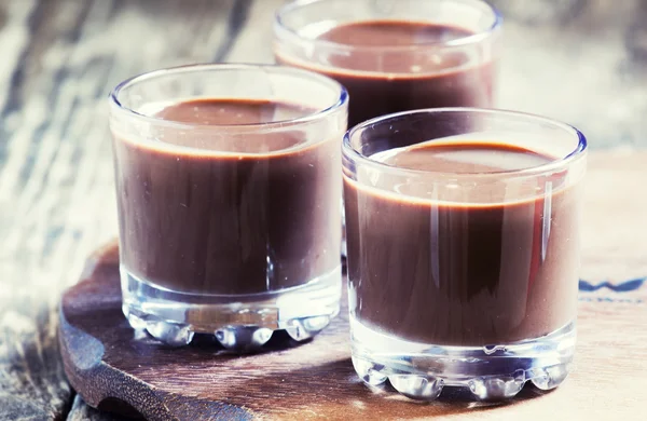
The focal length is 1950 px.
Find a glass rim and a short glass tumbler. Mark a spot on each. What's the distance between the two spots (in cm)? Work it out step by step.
Glass rim: pixel (469, 174), depth ~ 56.1 cm
Short glass tumbler: pixel (464, 250), depth ~ 56.7 cm
Gap in the image plane ~ 2.2 cm
Depth gap = 56.7 - 56.1 = 0.6 cm
Total distance = sqrt(gap in the image plane**2 + depth gap**2) = sqrt(2.2**2 + 0.6**2) = 2.3 cm
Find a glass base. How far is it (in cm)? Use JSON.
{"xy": [460, 365], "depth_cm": 57.9}
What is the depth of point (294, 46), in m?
0.688
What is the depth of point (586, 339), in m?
0.624
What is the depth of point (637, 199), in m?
0.746
